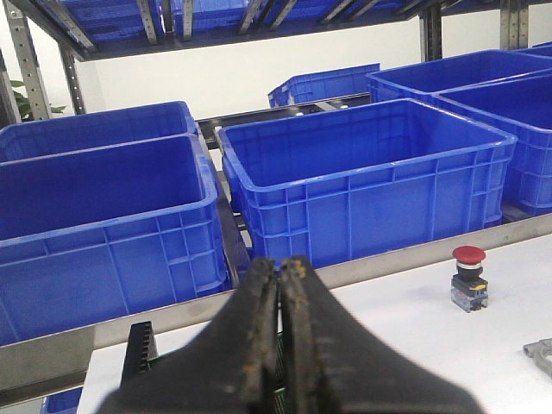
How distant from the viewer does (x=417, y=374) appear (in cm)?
6.2

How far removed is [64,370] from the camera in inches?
22.88

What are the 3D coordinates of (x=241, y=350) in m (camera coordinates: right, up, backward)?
(-0.006, -0.027, -0.071)

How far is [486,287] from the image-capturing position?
539 millimetres

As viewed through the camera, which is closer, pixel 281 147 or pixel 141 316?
pixel 141 316

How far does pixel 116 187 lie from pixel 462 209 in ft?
2.04

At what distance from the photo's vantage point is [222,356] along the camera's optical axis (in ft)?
0.23

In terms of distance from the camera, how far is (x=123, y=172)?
2.661 feet

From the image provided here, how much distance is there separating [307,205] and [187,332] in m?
0.24

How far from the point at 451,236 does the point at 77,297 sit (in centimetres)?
56.6

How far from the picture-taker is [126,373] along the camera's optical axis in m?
0.38

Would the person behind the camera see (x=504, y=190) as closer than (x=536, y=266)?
No

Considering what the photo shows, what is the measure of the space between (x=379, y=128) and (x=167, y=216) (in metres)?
0.56

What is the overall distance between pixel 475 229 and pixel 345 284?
24.1 centimetres

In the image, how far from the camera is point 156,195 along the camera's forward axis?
2.762ft

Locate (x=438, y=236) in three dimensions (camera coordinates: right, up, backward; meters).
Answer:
(0.262, -0.079, -0.687)

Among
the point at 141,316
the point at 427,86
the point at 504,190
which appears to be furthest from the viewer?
the point at 427,86

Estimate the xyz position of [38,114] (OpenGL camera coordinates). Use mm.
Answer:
(-856, 264, -1533)

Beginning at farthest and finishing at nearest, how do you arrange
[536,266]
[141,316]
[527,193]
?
1. [527,193]
2. [536,266]
3. [141,316]

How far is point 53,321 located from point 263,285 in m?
0.56

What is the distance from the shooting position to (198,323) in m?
0.60

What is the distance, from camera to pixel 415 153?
36.66 inches
